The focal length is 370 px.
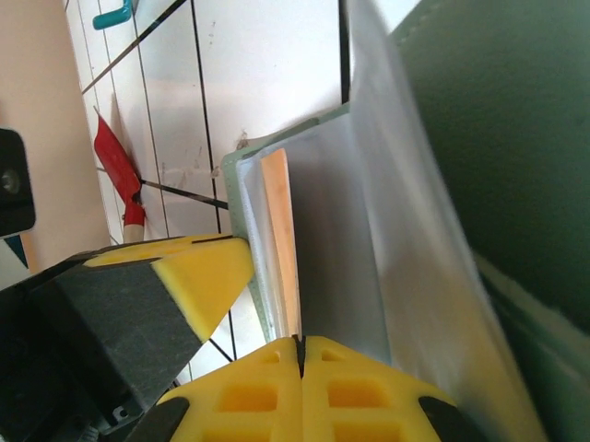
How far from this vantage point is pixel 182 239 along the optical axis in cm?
16.6

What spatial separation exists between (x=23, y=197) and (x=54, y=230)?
1.546 feet

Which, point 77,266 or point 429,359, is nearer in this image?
point 429,359

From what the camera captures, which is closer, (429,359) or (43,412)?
(429,359)

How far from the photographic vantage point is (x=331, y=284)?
0.119 metres

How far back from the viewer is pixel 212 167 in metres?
0.187

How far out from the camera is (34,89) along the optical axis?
50.9 cm

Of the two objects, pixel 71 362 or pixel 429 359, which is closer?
pixel 429 359

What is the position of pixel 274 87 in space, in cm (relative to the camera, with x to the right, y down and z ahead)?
(-0.7, -4.9, 12.9)

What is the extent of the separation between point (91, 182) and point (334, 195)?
0.562 m

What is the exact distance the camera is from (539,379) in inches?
2.78

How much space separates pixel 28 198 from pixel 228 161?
0.298ft

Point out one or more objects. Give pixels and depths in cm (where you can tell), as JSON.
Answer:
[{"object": "clear page", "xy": [369, 230]}, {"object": "green cover", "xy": [479, 120], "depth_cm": 7.3}]

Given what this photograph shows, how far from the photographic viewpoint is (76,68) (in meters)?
0.526

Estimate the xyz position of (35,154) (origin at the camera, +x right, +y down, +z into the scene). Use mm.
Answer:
(-376, -103, 523)

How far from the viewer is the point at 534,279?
70mm

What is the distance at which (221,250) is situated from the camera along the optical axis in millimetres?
142

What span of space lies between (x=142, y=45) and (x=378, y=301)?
9.13 inches
